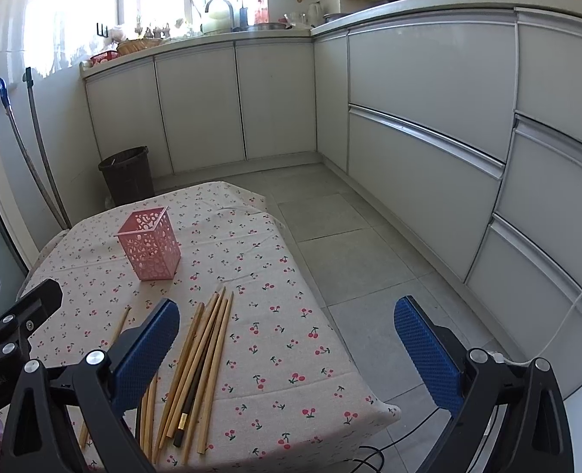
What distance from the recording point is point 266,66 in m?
1.120

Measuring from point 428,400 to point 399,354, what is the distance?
13.9cm

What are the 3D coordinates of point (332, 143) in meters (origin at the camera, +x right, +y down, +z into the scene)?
(0.202, -0.450, 1.229)

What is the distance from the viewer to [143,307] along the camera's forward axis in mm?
359

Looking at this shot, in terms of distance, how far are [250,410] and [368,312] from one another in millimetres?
482

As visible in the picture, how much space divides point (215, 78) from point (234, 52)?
0.164 metres

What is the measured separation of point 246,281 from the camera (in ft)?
1.328

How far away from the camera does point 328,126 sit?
122.1cm

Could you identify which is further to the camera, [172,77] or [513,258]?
[172,77]

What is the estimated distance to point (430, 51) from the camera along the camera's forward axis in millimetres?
476

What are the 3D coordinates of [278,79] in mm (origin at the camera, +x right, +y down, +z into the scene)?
(-63, -793, 1173)

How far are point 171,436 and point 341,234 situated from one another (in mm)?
830

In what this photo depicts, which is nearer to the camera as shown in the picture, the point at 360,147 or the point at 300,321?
the point at 300,321

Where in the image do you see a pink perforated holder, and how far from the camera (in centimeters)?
(149,242), 36.9 centimeters

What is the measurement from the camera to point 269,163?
56.58 inches

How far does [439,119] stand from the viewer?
1.785 ft

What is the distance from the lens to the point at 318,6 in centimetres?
126.9

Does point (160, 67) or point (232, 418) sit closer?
point (232, 418)
